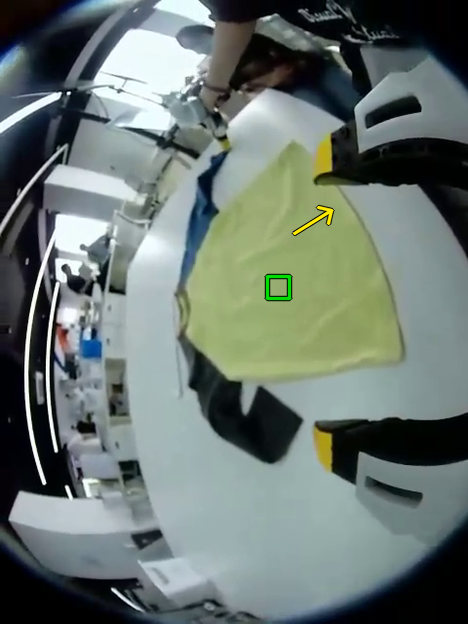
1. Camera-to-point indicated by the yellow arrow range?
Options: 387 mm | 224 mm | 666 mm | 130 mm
224 mm
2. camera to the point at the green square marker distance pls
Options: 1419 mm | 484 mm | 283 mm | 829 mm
283 mm
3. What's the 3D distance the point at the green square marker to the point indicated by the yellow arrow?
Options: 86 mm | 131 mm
131 mm
